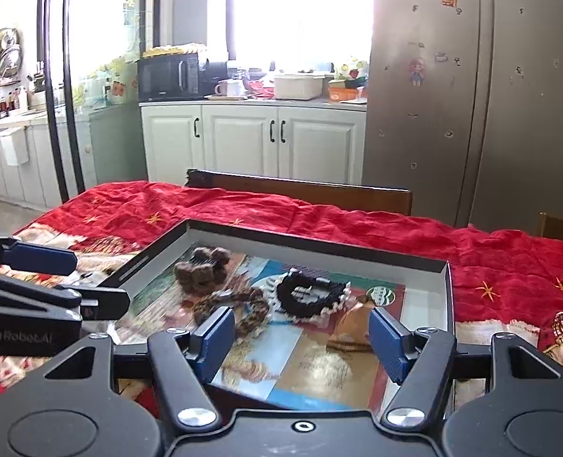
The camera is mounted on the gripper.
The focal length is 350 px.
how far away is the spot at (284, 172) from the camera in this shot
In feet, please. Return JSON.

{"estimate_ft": 6.0}

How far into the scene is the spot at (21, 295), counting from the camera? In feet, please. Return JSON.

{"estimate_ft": 0.4}

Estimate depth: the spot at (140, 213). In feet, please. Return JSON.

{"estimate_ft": 1.8}

